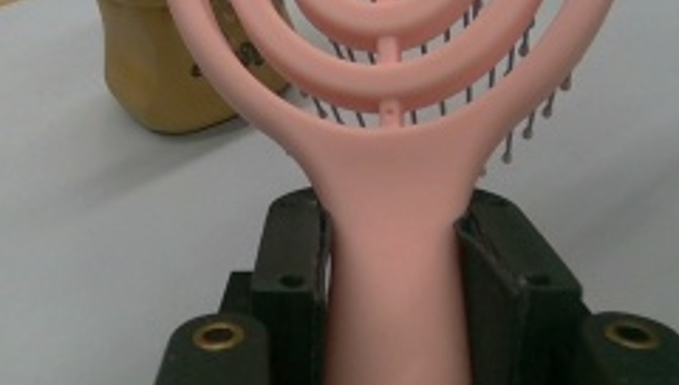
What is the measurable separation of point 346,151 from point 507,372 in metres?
0.035

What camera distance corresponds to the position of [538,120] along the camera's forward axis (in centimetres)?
26.8

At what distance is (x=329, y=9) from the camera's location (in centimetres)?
8.5

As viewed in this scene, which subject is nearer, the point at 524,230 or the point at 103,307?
the point at 524,230

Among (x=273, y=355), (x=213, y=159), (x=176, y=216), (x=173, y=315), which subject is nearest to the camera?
(x=273, y=355)

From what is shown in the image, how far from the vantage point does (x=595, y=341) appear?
6.4 cm

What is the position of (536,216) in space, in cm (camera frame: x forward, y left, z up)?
(22.9, -7.3, -0.9)

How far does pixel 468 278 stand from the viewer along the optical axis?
0.080 metres

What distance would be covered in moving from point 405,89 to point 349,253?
0.077 feet

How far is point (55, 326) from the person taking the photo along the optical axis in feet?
0.654

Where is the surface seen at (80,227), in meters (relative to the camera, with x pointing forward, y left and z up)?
(0.230, 0.099, -0.013)

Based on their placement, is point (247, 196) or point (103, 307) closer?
point (103, 307)

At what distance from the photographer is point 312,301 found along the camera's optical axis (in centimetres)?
6.8

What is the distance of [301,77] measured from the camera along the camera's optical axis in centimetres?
8.6

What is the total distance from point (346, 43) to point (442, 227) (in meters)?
0.029

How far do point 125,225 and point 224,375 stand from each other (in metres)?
0.186

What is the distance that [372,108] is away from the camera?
86mm

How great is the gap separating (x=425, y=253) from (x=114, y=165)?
204mm

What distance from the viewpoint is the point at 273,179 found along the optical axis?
0.246 m

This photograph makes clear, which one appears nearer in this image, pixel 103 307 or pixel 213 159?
pixel 103 307

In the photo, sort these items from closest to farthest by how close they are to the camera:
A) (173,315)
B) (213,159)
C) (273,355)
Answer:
1. (273,355)
2. (173,315)
3. (213,159)

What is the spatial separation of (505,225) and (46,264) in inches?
7.37

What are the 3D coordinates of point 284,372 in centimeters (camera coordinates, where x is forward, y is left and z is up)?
(6.9, 0.6, -2.0)
